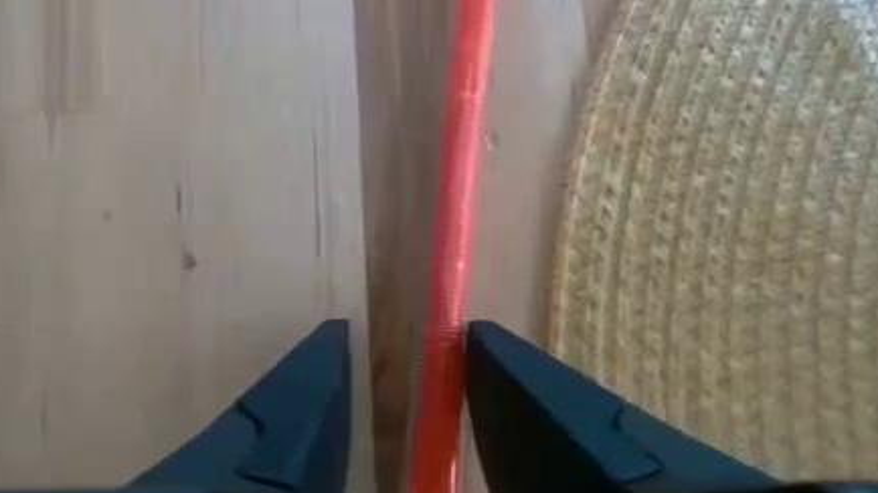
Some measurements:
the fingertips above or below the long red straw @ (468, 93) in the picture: below
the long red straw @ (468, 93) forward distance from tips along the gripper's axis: 2.1 centimeters
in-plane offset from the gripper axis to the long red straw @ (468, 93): right by 1.0 centimeters and up by 3.8 centimeters
